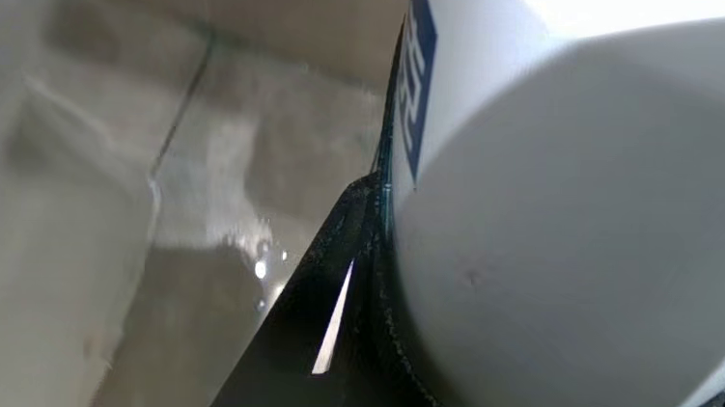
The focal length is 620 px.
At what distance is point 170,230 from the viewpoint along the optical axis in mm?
511

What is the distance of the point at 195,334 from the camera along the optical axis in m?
0.482

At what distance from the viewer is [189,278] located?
19.67 inches

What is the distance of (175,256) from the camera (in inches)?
19.87

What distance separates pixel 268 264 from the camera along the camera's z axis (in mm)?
516

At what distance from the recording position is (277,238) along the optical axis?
52.8 centimetres
